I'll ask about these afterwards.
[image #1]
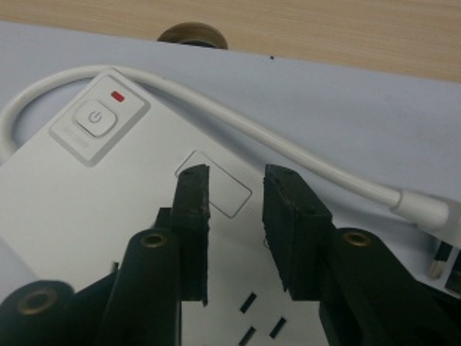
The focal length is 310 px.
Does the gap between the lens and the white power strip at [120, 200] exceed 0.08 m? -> yes
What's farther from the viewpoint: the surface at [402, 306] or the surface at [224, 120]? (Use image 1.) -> Seen from the camera, of the surface at [402, 306] and the surface at [224, 120] the further one is the surface at [224, 120].
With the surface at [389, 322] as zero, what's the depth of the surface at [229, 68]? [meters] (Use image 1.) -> Along the optical axis, the surface at [229, 68] is offset behind the surface at [389, 322] by 0.123 m.
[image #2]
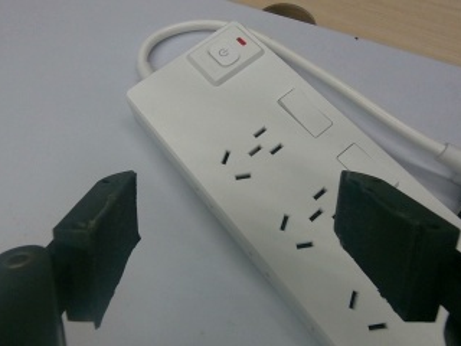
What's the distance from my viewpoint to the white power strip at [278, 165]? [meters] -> The range from the camera to the white power strip at [278, 165] is 0.162 m.
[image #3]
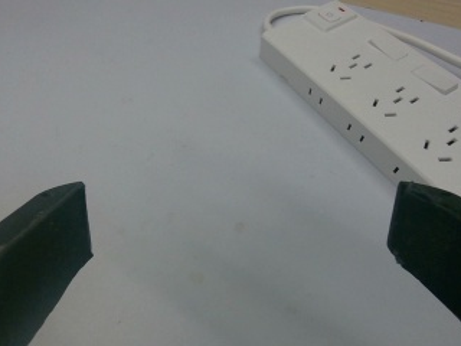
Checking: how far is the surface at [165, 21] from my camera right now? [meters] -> The camera sees the surface at [165, 21] at a depth of 0.332 m.
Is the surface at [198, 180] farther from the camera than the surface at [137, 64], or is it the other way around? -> From the camera's viewpoint, the farther of the surface at [198, 180] and the surface at [137, 64] is the surface at [137, 64].
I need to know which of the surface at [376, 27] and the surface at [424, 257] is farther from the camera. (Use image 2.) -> Between the surface at [376, 27] and the surface at [424, 257], the object deeper in the scene is the surface at [376, 27].
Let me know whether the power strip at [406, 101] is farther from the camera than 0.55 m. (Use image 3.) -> no
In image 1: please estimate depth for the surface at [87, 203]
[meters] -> From where the picture was taken, the surface at [87, 203] is about 0.121 m away.
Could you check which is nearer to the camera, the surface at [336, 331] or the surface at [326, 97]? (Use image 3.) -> Measured from the camera, the closer of the surface at [336, 331] and the surface at [326, 97] is the surface at [336, 331].
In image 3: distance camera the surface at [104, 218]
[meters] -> The camera sees the surface at [104, 218] at a depth of 0.215 m.
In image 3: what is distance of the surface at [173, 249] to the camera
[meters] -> Judging by eye, the surface at [173, 249] is 0.202 m from the camera.
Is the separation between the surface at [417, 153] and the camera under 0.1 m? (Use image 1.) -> no
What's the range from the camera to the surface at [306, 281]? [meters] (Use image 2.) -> From where the picture was taken, the surface at [306, 281] is about 0.143 m away.
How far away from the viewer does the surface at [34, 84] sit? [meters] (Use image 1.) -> From where the picture was taken, the surface at [34, 84] is about 0.161 m away.
